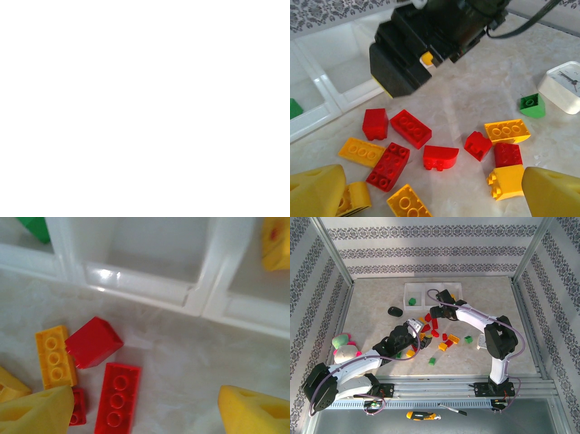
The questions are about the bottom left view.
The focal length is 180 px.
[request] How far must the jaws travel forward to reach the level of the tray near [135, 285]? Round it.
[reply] It's 8 centimetres.
